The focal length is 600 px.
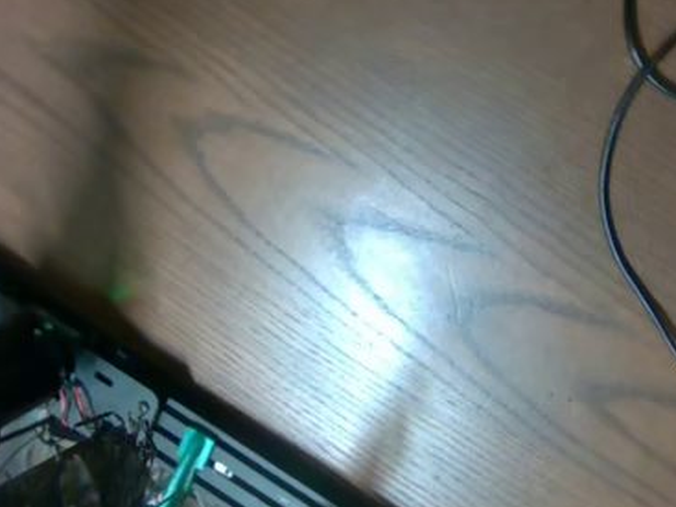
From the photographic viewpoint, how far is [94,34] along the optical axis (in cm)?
41.2

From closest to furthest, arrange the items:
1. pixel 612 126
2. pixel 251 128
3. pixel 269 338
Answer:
pixel 612 126 < pixel 251 128 < pixel 269 338

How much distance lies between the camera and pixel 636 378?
0.33 m

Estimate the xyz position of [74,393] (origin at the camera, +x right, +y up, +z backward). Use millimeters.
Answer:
(-186, -101, -459)

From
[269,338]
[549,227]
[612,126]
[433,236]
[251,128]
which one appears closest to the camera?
[612,126]

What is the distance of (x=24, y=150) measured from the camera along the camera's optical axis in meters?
0.46

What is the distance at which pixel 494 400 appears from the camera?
0.37m

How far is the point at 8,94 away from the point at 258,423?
28.7cm

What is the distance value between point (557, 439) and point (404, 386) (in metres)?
0.10

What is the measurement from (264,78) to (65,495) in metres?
0.32

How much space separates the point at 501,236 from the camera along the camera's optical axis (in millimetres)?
344

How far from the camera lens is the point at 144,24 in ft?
1.30

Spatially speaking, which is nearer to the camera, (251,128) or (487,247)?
(487,247)

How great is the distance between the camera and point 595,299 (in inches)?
13.04

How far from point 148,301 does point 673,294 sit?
351 millimetres

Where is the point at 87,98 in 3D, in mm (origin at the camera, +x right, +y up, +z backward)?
(-164, 103, -427)

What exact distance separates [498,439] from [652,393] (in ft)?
0.33

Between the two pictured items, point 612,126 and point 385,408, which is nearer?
point 612,126

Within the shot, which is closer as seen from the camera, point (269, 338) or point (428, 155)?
point (428, 155)

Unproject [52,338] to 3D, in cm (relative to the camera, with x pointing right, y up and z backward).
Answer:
(-19.9, -6.0, -45.5)

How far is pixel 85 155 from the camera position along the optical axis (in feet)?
1.44

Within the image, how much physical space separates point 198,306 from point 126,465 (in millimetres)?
346

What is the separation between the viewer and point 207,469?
448 millimetres
